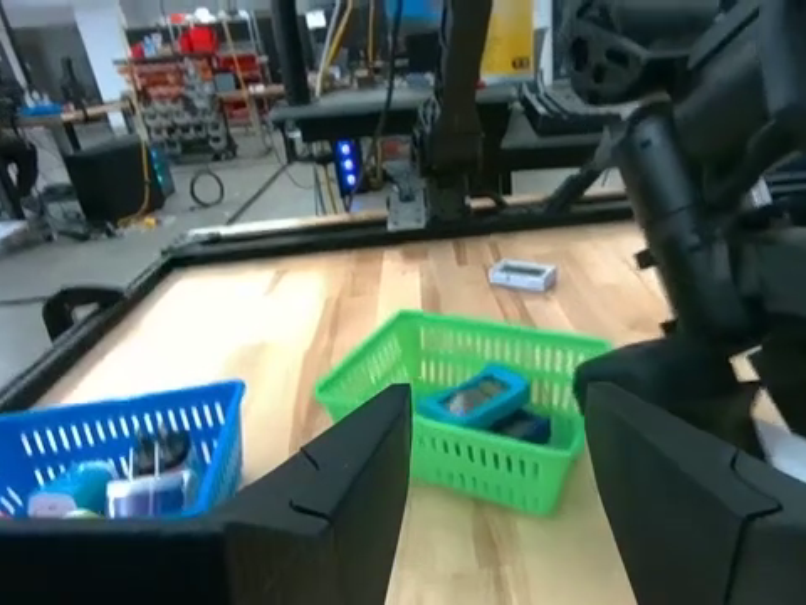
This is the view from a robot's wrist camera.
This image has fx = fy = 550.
If the robot picked up the green tray @ 429,350, would it need to carry it left or right to reach the blue tray @ 22,446?
A) left
B) right
A
Which vertical image direction gets the gripper lined up with the blue tray @ 22,446?
A) down
B) up
A
To land on the blue tray @ 22,446, should the green tray @ 429,350 move up or down on screen?
A) up
B) down
B
